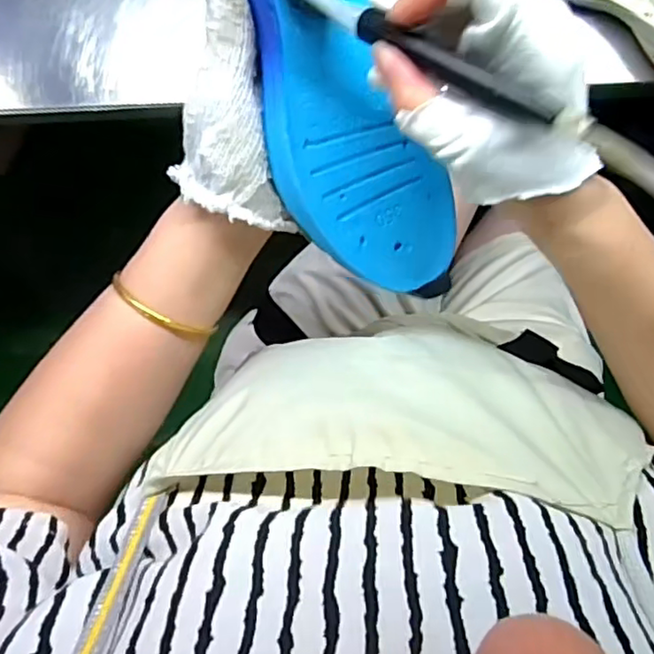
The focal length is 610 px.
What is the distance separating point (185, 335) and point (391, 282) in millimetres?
118

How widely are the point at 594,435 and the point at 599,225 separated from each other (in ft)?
0.309

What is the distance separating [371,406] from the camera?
0.260m

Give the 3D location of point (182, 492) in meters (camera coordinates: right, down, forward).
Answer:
(-0.056, 0.066, 0.263)

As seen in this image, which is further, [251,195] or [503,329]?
[503,329]

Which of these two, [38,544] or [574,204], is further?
[38,544]

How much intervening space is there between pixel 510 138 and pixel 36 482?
28.0 cm

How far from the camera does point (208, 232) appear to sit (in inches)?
12.95

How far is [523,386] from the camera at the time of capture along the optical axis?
287 millimetres

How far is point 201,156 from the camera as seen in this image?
11.75 inches

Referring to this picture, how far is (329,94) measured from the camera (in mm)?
305

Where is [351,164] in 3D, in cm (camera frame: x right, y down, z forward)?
(1.5, -8.8, 32.3)

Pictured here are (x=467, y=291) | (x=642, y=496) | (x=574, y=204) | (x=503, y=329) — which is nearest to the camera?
(x=642, y=496)

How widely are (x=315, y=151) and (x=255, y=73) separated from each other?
0.047 m

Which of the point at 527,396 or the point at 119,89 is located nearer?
the point at 527,396

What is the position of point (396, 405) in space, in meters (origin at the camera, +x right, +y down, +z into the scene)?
(0.031, 0.032, 0.259)

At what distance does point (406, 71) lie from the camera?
0.245 m

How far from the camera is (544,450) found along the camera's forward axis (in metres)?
0.247

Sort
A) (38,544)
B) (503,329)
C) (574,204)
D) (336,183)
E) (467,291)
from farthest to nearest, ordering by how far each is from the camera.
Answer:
(467,291) → (503,329) → (336,183) → (38,544) → (574,204)

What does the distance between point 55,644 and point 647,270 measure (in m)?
0.270

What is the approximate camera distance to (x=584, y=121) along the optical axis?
21.2 cm

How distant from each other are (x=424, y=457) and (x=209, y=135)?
17.9 centimetres

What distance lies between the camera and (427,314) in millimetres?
505
